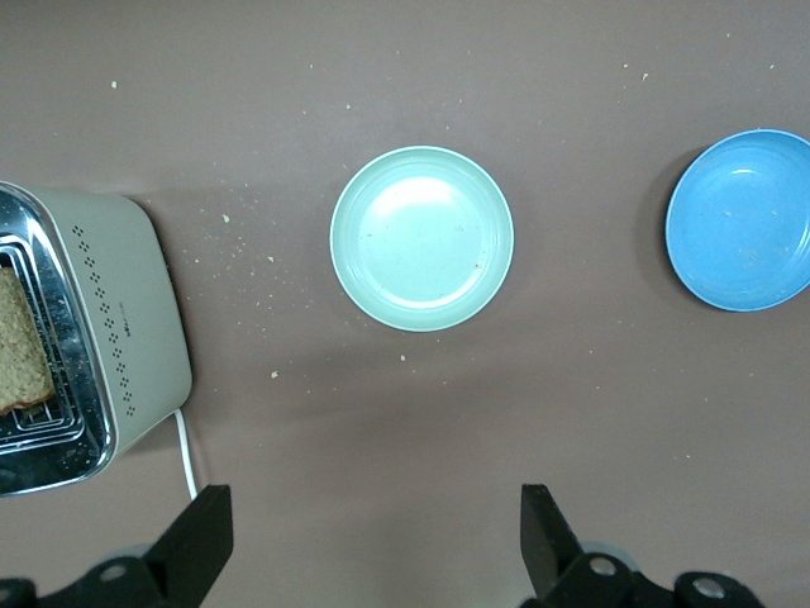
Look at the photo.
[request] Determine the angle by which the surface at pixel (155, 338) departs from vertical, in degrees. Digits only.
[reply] 2
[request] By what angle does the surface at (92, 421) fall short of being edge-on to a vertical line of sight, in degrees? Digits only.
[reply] 74
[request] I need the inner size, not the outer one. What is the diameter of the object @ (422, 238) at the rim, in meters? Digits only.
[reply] 0.186
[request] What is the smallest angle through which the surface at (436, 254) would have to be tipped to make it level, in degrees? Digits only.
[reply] 1
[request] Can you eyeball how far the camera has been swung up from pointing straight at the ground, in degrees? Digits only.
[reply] 9
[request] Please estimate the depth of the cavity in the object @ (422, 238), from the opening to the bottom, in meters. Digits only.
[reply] 0.015
